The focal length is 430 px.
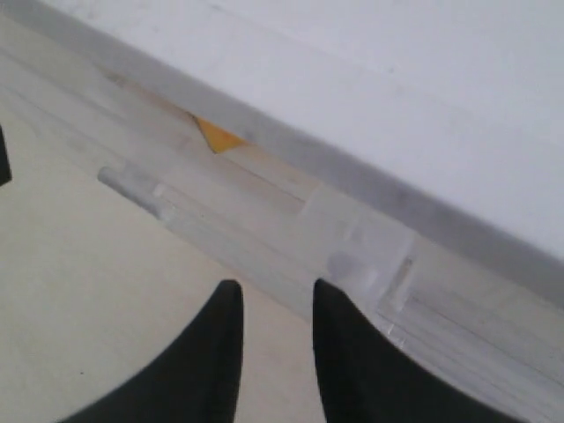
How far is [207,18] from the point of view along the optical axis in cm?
9.4

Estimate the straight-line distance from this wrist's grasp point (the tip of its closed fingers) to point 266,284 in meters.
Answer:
0.188

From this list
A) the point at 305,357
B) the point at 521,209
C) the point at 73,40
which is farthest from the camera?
the point at 305,357

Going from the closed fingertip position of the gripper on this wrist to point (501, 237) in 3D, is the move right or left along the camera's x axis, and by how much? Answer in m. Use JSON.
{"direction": "right", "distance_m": 0.038}

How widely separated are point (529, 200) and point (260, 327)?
0.243 m

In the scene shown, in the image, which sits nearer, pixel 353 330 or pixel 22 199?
pixel 353 330

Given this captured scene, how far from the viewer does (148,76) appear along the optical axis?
10.0 centimetres

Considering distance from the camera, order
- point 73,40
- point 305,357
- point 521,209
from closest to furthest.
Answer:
point 521,209 < point 73,40 < point 305,357

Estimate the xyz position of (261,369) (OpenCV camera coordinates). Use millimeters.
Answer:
(-13, 113, 282)

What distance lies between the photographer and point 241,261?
1.021 ft

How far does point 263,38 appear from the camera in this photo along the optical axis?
90 millimetres

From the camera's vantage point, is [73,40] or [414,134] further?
[73,40]

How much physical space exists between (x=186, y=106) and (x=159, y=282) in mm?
240

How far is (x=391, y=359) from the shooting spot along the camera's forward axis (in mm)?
78

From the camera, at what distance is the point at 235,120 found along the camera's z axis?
93mm

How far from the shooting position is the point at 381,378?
7.2 cm

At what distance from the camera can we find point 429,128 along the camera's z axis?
0.273ft

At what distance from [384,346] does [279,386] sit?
8.48 inches

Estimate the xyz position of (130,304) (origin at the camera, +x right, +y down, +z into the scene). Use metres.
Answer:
(-0.107, 0.078, 0.312)

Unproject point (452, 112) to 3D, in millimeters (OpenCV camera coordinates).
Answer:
(33, -16, 85)

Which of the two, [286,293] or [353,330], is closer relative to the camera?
[353,330]

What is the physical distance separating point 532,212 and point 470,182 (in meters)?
0.011

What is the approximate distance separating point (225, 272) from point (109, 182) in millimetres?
129

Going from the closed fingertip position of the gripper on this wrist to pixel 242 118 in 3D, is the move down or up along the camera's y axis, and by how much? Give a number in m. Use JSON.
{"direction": "up", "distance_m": 0.048}

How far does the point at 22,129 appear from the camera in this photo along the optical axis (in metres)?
0.398

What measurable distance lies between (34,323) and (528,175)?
33.6 centimetres

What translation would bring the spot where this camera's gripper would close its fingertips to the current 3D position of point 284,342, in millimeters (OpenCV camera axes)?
(3, 66, 168)
